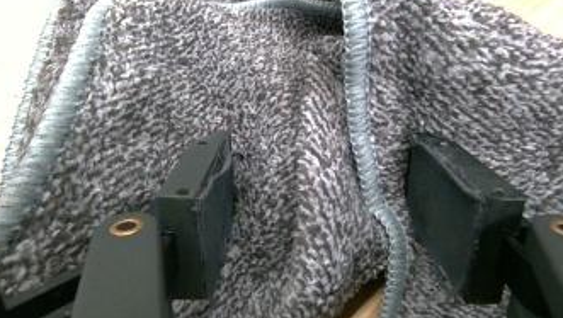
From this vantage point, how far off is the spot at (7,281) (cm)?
7.9cm.
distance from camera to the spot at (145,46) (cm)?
9.5cm.
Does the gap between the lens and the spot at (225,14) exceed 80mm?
Yes.
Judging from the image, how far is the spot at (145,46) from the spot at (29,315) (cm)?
6.5cm.
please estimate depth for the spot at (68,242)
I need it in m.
0.084m.
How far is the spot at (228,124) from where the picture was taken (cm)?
9.9cm.
